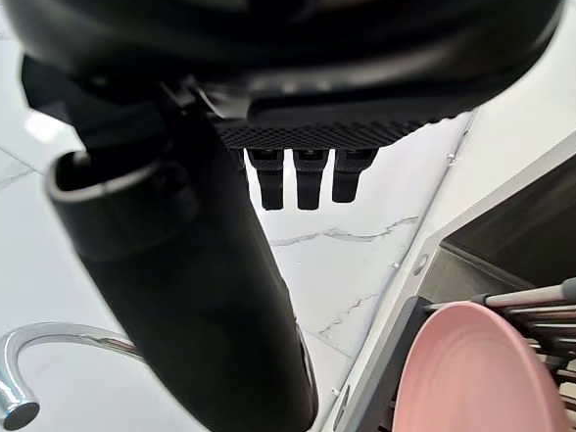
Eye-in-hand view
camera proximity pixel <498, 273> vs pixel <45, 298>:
pixel <498, 273>
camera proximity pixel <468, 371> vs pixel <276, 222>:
pixel <468, 371>
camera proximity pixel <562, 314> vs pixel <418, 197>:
pixel <562, 314>
